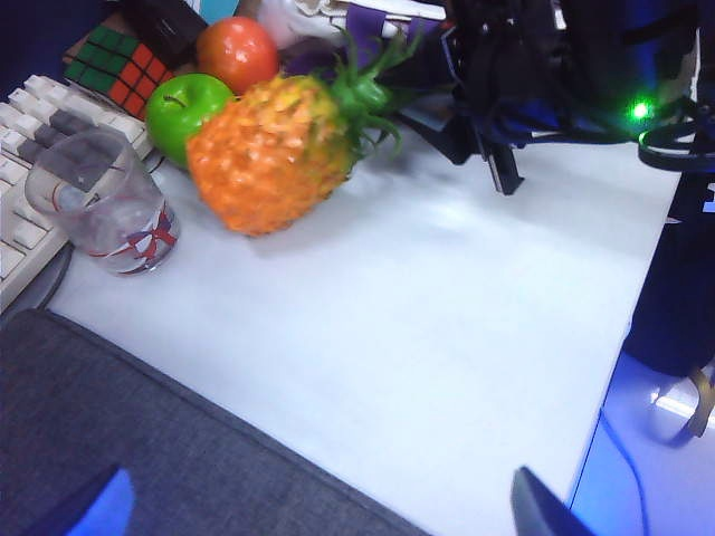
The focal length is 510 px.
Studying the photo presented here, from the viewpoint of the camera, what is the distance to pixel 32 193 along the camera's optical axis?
35.7 centimetres

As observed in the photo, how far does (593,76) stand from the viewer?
246 millimetres

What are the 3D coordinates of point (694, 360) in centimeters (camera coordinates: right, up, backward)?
(62.6, -17.4, -97.5)

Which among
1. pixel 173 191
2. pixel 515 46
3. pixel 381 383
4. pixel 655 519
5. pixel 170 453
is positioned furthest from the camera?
pixel 655 519

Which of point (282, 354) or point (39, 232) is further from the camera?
point (39, 232)

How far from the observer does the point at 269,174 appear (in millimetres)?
349

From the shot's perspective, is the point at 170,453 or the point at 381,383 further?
the point at 381,383

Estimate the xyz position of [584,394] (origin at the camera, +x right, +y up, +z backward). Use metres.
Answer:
(0.142, -0.082, -0.333)

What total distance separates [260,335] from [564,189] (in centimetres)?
27.0

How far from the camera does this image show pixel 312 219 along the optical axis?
42.7cm

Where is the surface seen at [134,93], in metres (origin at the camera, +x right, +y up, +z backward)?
(-0.204, 0.154, -0.447)

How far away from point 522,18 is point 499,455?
252mm

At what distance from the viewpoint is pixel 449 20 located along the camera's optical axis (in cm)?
30.5

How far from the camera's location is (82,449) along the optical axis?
0.321m

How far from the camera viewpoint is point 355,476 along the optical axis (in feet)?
1.049

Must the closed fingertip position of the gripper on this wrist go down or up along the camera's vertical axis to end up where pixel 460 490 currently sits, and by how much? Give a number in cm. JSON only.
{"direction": "down", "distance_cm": 9.7}

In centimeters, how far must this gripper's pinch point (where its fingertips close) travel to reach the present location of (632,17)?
22.2

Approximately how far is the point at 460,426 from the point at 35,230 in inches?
13.94

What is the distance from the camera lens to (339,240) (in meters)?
0.413

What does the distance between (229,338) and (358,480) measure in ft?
0.456

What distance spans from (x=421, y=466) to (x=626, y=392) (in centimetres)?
89.5

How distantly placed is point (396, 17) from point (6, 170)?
34.6 cm

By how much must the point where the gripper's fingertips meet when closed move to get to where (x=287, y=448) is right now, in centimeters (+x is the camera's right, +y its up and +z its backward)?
(-4.1, -7.5, -22.5)

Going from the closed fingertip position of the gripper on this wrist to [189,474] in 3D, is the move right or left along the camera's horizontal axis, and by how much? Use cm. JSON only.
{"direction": "left", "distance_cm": 9.8}

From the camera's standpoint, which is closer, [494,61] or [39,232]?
[494,61]

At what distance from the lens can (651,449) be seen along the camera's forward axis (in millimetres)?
992

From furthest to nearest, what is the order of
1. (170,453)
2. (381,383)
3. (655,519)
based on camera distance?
1. (655,519)
2. (381,383)
3. (170,453)
